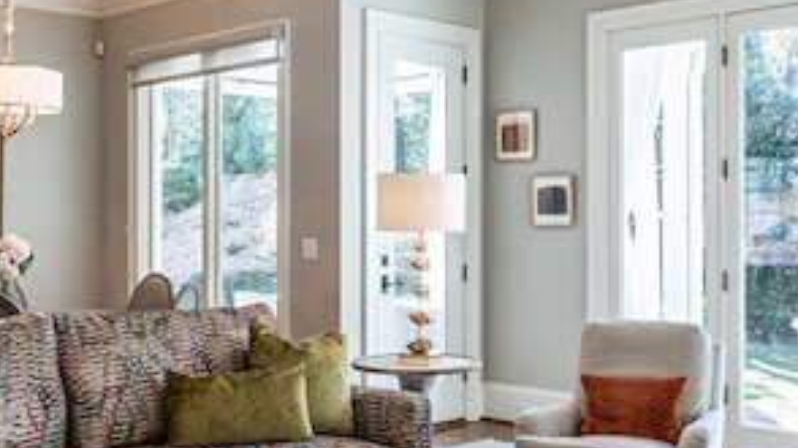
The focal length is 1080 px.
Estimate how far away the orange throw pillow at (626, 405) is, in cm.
405.9
